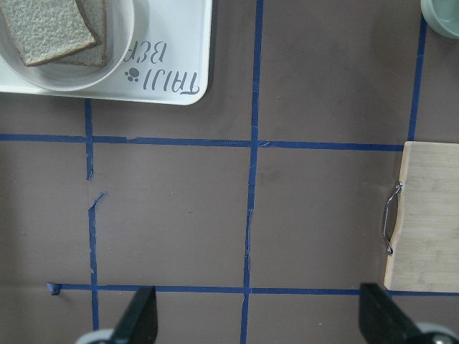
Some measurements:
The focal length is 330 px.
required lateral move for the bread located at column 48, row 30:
left
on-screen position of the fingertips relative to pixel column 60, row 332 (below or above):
above
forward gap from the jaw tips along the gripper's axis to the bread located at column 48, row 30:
29.4cm
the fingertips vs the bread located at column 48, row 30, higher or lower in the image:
lower
